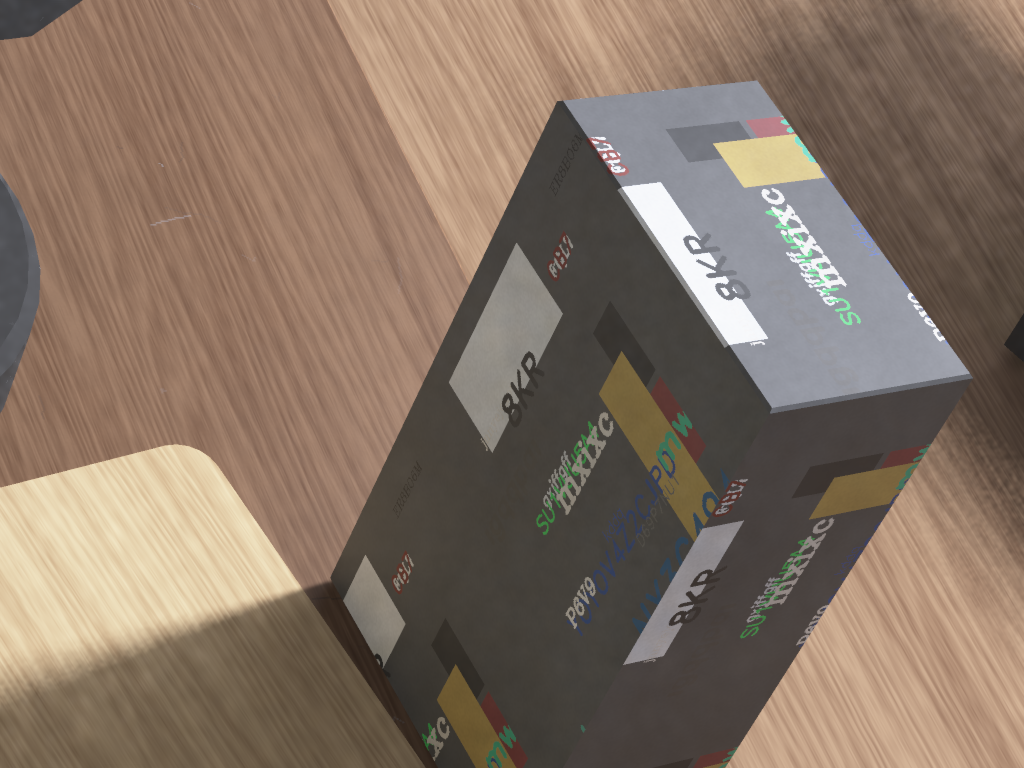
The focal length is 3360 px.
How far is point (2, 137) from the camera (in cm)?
92.9
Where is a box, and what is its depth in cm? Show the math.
Position in the image: (643, 444)
Endpoints: (439, 348), (863, 550)
Size in pixels = √((863 − 439)² + (550 − 348)²) = 470 px
Actual size ≈ 11.2 cm
Distance = focal length × actual size ÷ size in pixels = 3360 × 11.2 ÷ 470 = 80.1 cm
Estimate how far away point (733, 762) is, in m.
2.06
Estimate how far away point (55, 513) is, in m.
0.84
